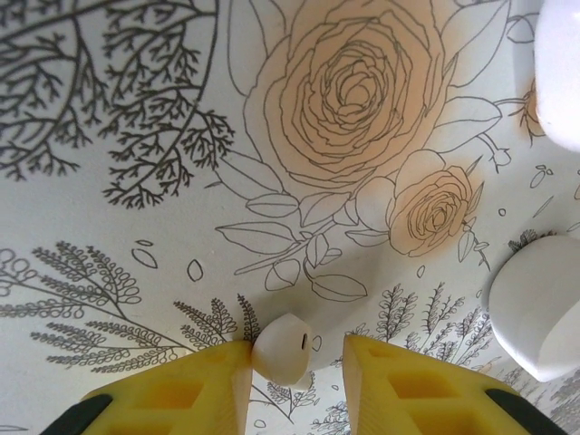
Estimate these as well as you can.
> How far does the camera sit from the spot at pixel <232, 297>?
8.0 cm.
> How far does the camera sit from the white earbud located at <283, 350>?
8.4 cm.
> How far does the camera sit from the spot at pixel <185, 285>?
7.3 cm.
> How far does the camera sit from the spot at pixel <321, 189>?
7.3 cm.
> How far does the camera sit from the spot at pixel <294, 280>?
8.5 cm.
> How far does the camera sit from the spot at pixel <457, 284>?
11.6 cm.
